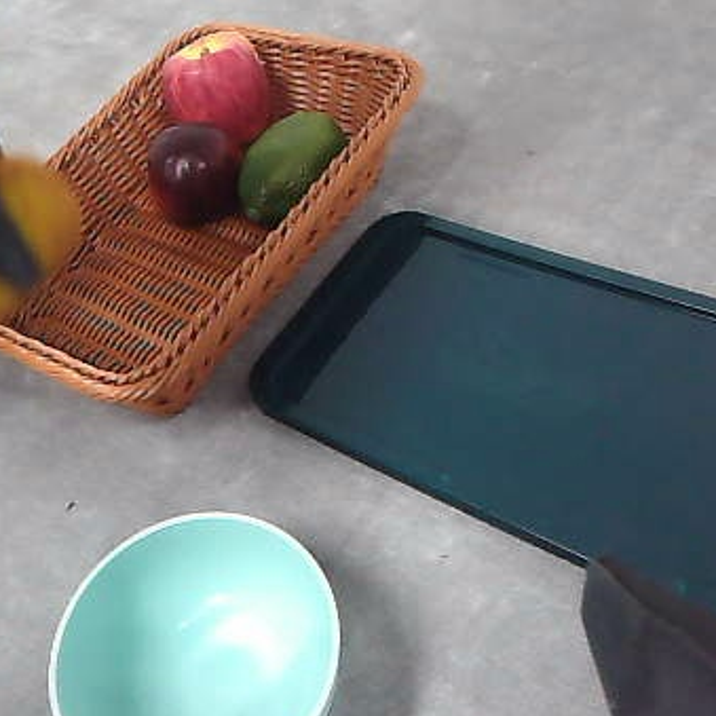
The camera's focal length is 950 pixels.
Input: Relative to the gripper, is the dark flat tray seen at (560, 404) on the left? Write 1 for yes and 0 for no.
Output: 0
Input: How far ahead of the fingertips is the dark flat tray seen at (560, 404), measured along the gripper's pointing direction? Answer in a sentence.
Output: The remaining forward travel before the fingers are even with the dark flat tray seen at (560, 404) is 32.4 cm.
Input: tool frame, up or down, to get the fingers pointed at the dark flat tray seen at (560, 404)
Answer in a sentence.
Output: In the tool frame, the vertical direction toward the dark flat tray seen at (560, 404) is down.
